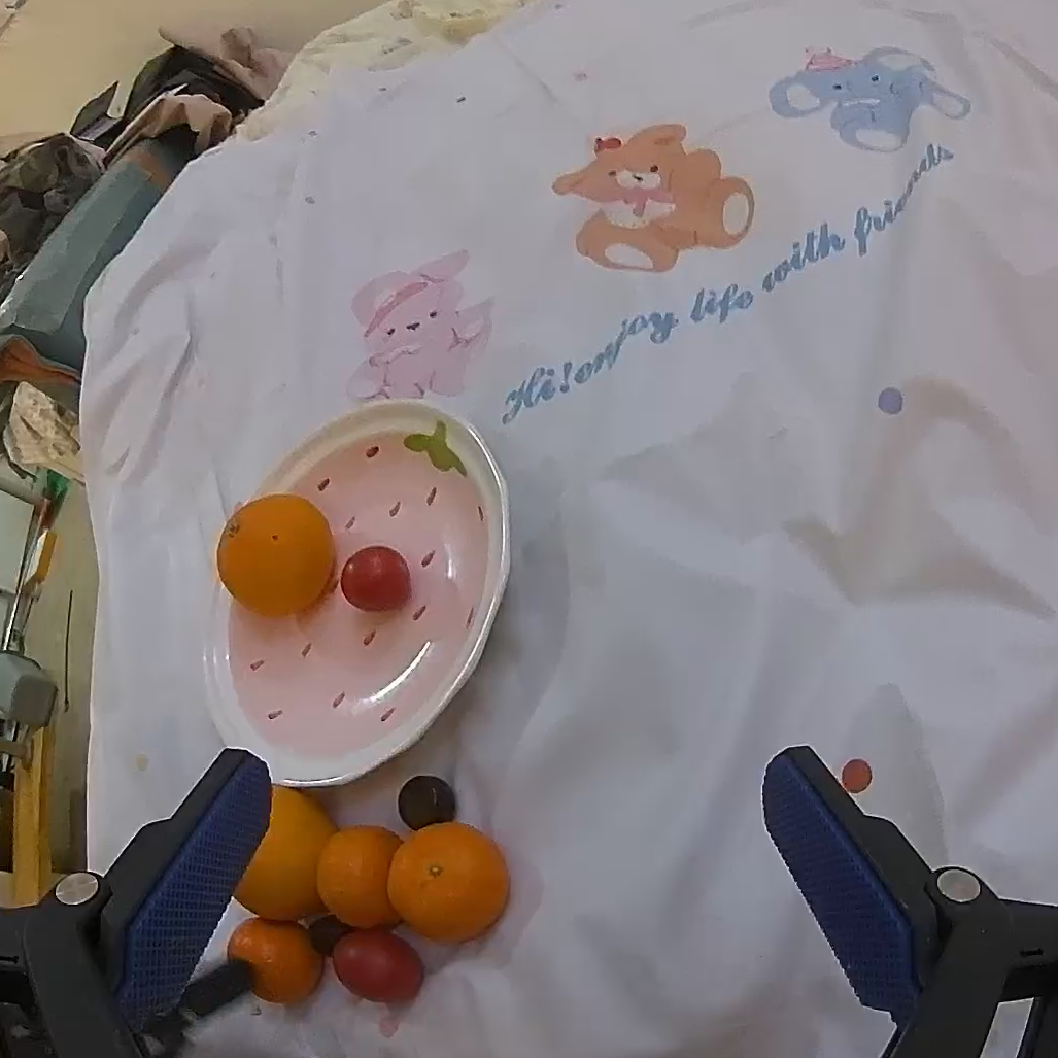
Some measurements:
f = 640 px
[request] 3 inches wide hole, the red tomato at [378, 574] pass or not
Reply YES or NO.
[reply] YES
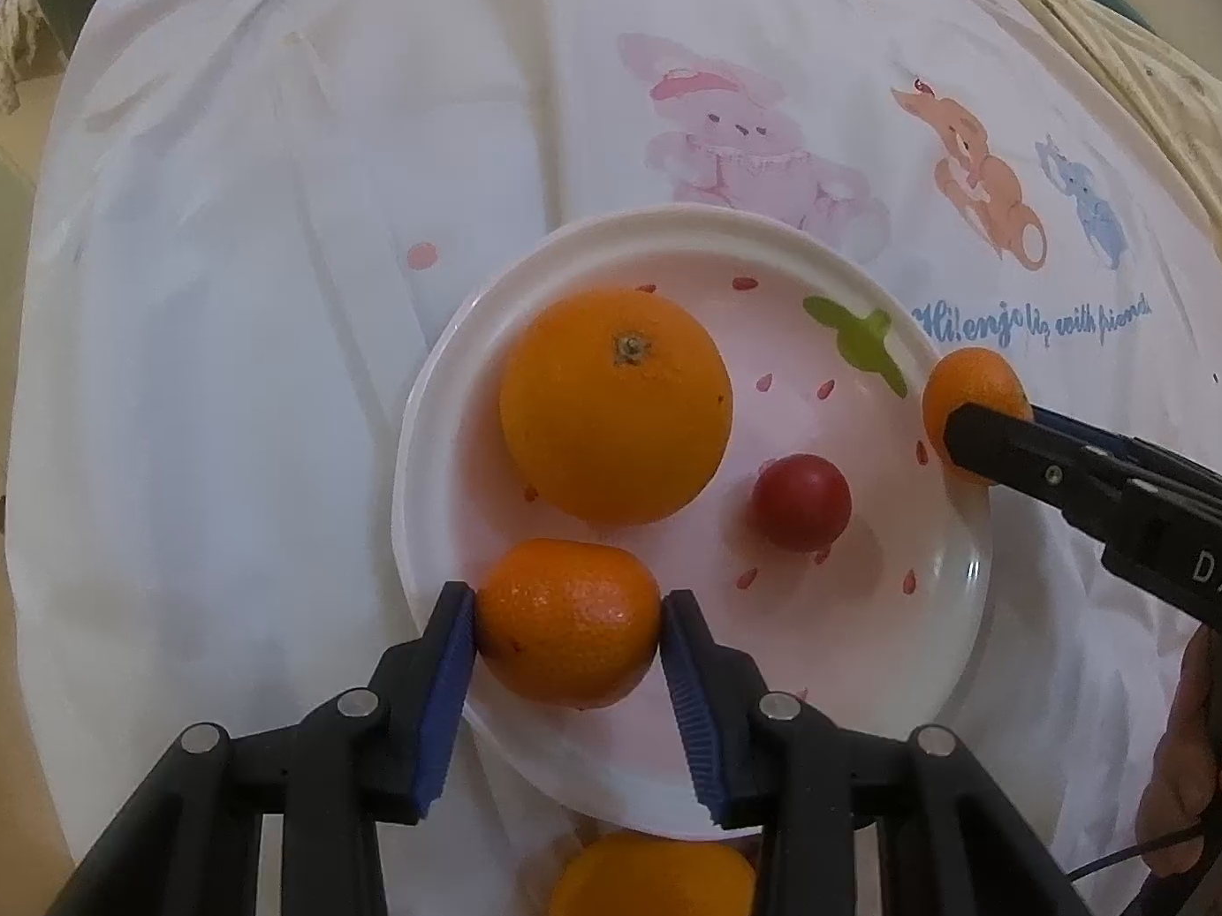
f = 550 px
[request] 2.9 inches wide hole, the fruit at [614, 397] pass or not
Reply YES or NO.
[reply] YES
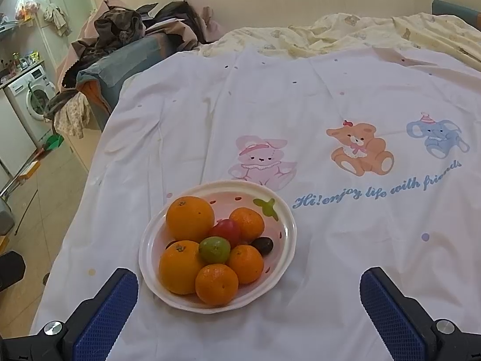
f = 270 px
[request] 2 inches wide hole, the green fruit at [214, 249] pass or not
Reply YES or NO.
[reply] YES
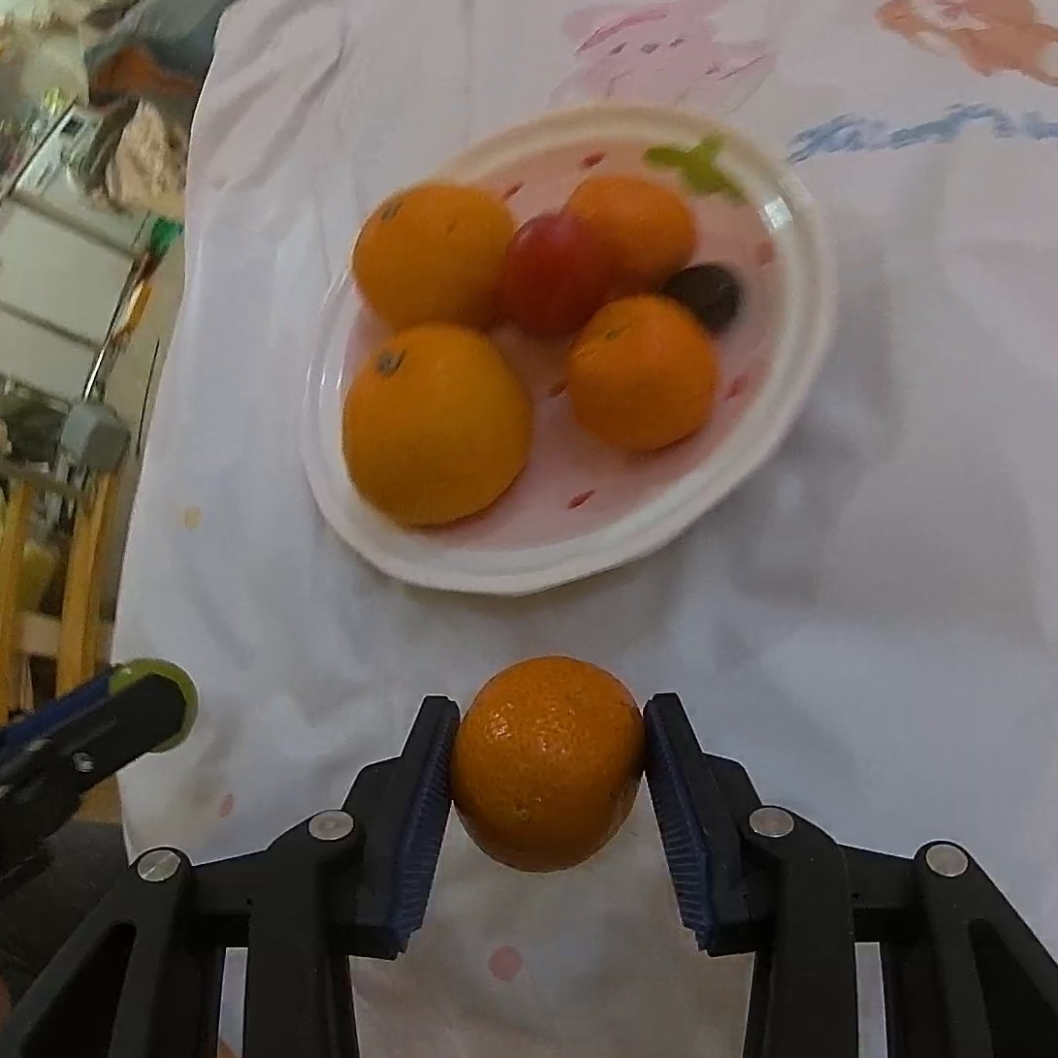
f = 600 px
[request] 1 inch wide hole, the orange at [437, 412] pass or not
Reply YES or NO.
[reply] NO
